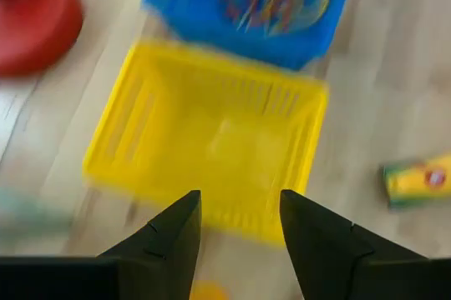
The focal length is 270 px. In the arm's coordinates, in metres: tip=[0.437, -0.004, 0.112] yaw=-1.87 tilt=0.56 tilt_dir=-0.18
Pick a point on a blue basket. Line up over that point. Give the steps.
Blue basket: pixel (194, 17)
Going straight down, the gripper lands at: (241, 204)
Error right in the image ≈ -0.034 m
Error up in the image ≈ 0.143 m
Image right, in the arm's axes = (cos(yaw), sin(yaw)) = (cos(-1.87), sin(-1.87)) = (-0.295, -0.956)
Image up, in the arm's axes = (-sin(yaw), cos(yaw)) = (0.956, -0.295)
Move = error right × image right + error up × image up = -0.034 × (-0.295, -0.956) + 0.143 × (0.956, -0.295) = (0.147, -0.010) m
Target = tip + move = (0.437, -0.004) + (0.147, -0.010) = (0.584, -0.014) m
Length of the move = √(0.147² + (-0.010)²) = 0.147 m
Lined up already (within 0.02 m)? 0.147 ≥ 0.02, so no
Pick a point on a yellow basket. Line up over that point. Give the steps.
Yellow basket: pixel (209, 128)
Going straight down, the gripper lands at: (241, 204)
Error right in the image ≈ -0.028 m
Error up in the image ≈ 0.068 m
Image right, in the arm's axes = (cos(yaw), sin(yaw)) = (cos(-1.87), sin(-1.87)) = (-0.295, -0.956)
Image up, in the arm's axes = (-sin(yaw), cos(yaw)) = (0.956, -0.295)
Move = error right × image right + error up × image up = -0.028 × (-0.295, -0.956) + 0.068 × (0.956, -0.295) = (0.073, 0.007) m
Target = tip + move = (0.437, -0.004) + (0.073, 0.007) = (0.510, 0.003) m
Length of the move = √(0.073² + 0.007²) = 0.073 m
Lined up already (within 0.02 m)? 0.073 ≥ 0.02, so no
